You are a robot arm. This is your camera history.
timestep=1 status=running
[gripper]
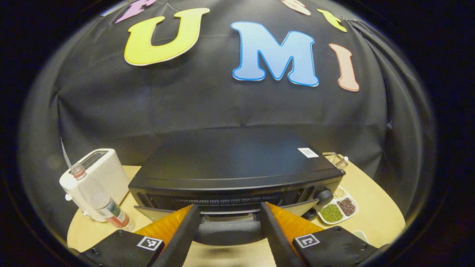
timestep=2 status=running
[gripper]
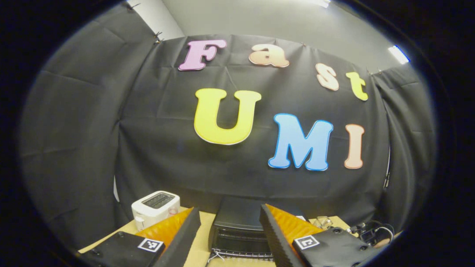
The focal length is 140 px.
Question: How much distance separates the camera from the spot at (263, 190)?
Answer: 66.4 centimeters.

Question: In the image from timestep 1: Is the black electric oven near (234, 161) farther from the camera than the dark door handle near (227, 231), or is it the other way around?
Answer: The black electric oven.

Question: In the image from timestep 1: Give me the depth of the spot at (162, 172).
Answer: 17.7 centimeters.

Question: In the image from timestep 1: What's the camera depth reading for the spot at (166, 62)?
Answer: 37.1 centimeters.

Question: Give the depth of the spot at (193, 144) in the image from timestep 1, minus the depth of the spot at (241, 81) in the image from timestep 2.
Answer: -46.7 centimeters.

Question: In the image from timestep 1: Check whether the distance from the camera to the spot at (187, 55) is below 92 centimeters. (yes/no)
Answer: Yes.

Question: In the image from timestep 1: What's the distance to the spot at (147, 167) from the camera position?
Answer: 18.9 centimeters.

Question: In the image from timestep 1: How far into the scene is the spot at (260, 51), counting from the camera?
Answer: 41.6 centimeters.

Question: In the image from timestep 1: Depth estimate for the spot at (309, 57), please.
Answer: 43.9 centimeters.

